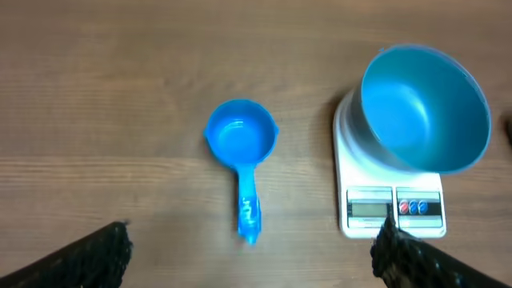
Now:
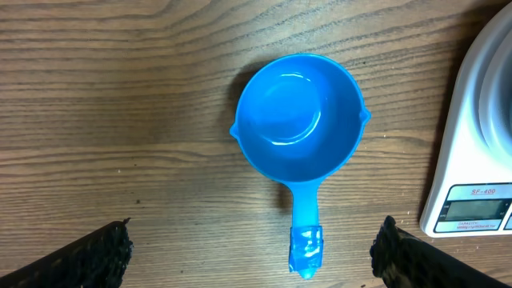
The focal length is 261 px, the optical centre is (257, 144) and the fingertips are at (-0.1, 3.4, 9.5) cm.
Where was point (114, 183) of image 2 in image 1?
[124, 183]
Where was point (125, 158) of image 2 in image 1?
[136, 165]
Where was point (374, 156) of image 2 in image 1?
[296, 172]
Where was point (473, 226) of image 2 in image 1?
[375, 223]
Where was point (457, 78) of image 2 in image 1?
[333, 126]
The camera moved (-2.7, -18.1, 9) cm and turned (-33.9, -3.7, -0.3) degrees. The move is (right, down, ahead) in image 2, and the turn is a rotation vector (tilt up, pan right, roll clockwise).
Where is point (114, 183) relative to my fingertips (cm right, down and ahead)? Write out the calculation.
In image 1: (124, 183)
Lens distortion: small
With the camera's turn undone = (124, 183) rotated by (33.9, 3.7, 0.3) degrees = (134, 21)
Parallax in y = 21 - 183 = -162 px
Pixels from centre = 21 - 144 = -123 px
Depth = (focal length * move down - pixels from centre * move ahead) / parallax = (261 * (-18.1) - (-123) * 9) / (-162) = (-4724.1 - (-1107)) / (-162) = -3617.1 / (-162) = 22.3 cm
Right of the camera = (x - centre x) * depth / focal length = (114 - 257) * 22.3 / 261 = -12.2 cm
Down from the camera = (y - centre y) * depth / focal length = (183 - 144) * 22.3 / 261 = 3.3 cm
From the fingertips = (right, down, depth) - fingertips = (-12.2, 3.3, 22.3) - (-0.1, 3.4, 9.5) = (-12.1, -0.1, 12.8) cm
If I closed now, would that point be between the fingertips? no
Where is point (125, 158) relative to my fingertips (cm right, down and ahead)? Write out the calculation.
In image 1: (136, 165)
Lens distortion: small
With the camera's turn undone = (136, 165) rotated by (33.9, 3.7, 0.3) degrees = (141, -1)
Parallax in y = -1 - 158 = -159 px
Pixels from centre = -1 - 144 = -145 px
Depth = (focal length * move down - pixels from centre * move ahead) / parallax = (261 * (-18.1) - (-145) * 9) / (-159) = (-4724.1 - (-1305)) / (-159) = -3419.1 / (-159) = 21.5 cm
Right of the camera = (x - centre x) * depth / focal length = (125 - 257) * 21.5 / 261 = -10.9 cm
Down from the camera = (y - centre y) * depth / focal length = (158 - 144) * 21.5 / 261 = 1.2 cm
From the fingertips = (right, down, depth) - fingertips = (-10.9, 1.2, 21.5) - (-0.1, 3.4, 9.5) = (-10.8, -2.2, 12.0) cm
If I closed now, would that point be between the fingertips? no
